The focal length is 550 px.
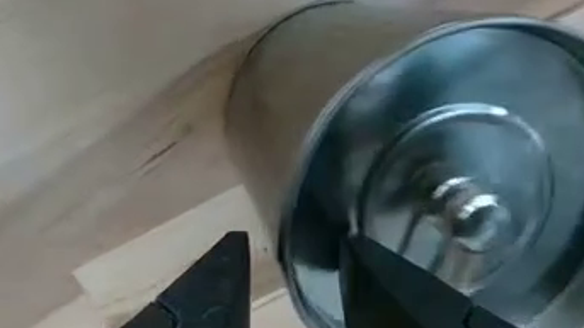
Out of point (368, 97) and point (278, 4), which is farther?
point (278, 4)

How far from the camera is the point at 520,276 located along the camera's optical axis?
129mm

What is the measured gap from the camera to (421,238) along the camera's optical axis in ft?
0.391

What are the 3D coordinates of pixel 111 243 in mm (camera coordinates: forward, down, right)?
(197, 29, -66)

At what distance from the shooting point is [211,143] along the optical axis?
195 millimetres

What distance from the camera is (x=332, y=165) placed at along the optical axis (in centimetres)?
11.3

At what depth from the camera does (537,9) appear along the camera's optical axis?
0.209 meters

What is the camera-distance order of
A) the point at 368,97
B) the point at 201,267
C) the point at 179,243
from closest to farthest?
the point at 201,267, the point at 368,97, the point at 179,243

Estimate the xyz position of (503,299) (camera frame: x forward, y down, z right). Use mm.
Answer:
(128, 31, 47)

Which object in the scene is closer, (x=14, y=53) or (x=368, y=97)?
(x=368, y=97)

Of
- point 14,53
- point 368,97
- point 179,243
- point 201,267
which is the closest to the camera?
point 201,267

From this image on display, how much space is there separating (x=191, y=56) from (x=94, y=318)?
10.6 centimetres

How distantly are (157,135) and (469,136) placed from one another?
4.35 inches

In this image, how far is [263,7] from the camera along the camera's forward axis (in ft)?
0.609

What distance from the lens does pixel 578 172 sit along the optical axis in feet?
0.412

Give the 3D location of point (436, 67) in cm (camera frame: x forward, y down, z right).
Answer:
(11.1, -1.9, 2.8)

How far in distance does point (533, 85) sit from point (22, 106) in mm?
150

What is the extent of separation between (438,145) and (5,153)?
141 mm

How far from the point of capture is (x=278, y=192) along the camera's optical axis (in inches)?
4.43

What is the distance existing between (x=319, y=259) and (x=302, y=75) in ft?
0.144

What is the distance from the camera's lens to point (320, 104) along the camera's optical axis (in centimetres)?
11.1

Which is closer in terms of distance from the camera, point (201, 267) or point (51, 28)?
point (201, 267)

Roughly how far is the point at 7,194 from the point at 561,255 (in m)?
0.168
